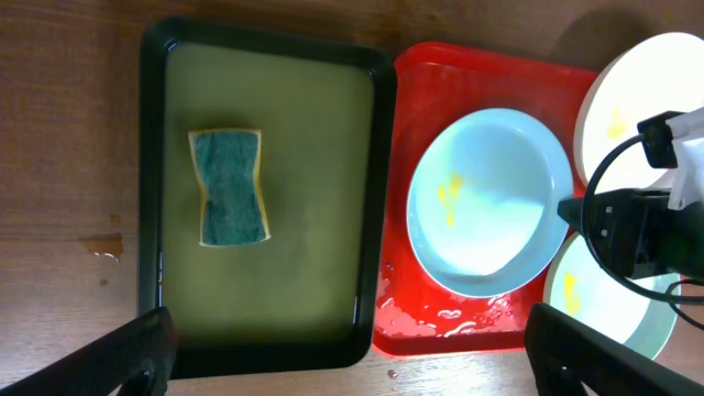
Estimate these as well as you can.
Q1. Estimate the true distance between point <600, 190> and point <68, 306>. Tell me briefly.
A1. ~531 millimetres

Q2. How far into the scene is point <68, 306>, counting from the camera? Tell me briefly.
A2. The camera is 287 millimetres from point <68, 306>.

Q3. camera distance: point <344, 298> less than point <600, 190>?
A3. yes

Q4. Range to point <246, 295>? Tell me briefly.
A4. Close to 320 millimetres.

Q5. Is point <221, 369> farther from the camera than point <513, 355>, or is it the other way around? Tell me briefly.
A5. Point <513, 355> sits farther back.

